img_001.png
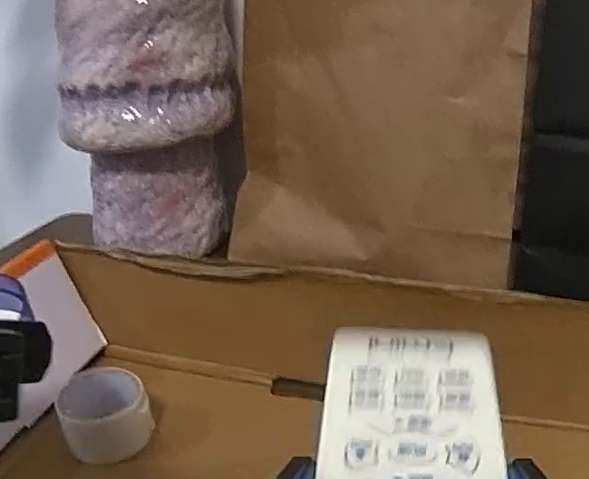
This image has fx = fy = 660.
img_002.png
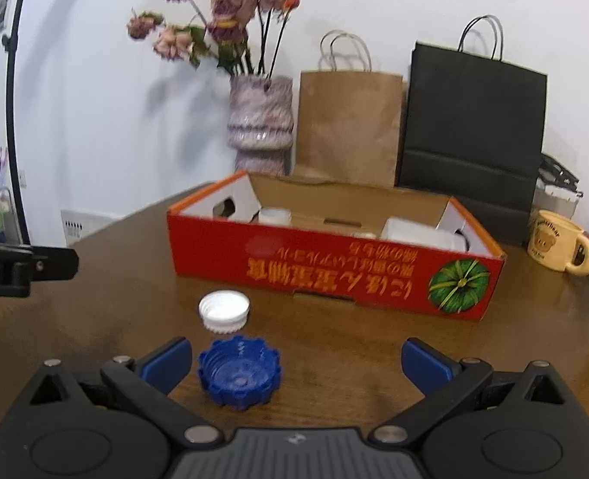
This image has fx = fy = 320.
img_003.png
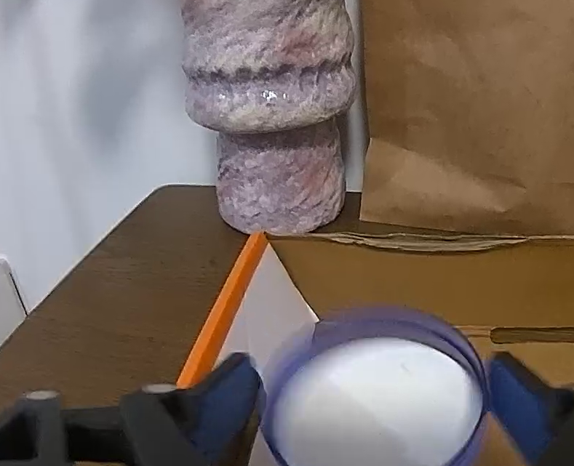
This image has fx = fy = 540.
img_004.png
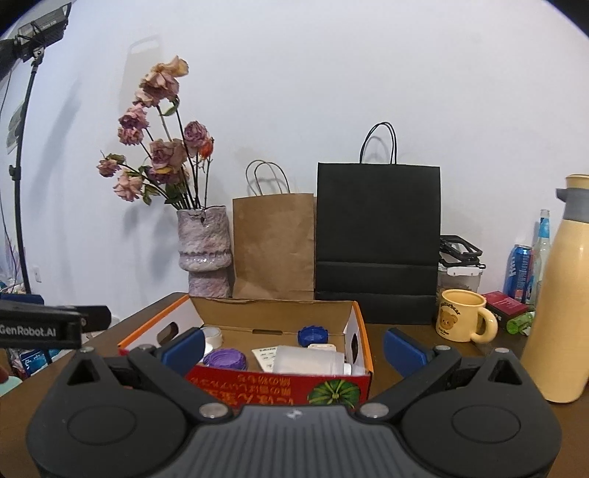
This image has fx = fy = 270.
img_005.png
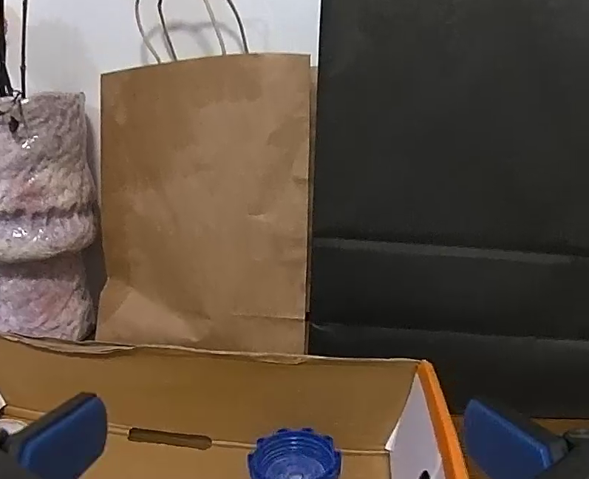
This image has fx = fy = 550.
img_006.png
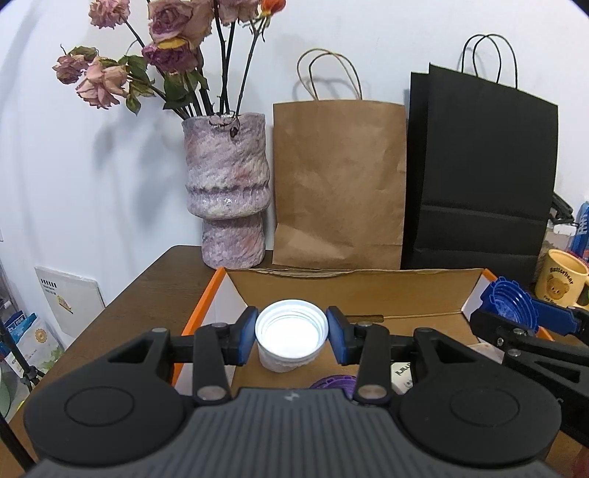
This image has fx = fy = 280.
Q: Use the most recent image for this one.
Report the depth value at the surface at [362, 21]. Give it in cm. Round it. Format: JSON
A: {"estimate_cm": 33}
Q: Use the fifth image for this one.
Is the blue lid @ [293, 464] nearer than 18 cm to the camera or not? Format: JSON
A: {"estimate": false}
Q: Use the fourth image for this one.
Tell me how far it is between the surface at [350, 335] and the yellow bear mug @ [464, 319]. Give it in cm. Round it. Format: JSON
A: {"estimate_cm": 22}
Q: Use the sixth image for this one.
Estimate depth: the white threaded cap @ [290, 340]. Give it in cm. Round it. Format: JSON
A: {"estimate_cm": 13}
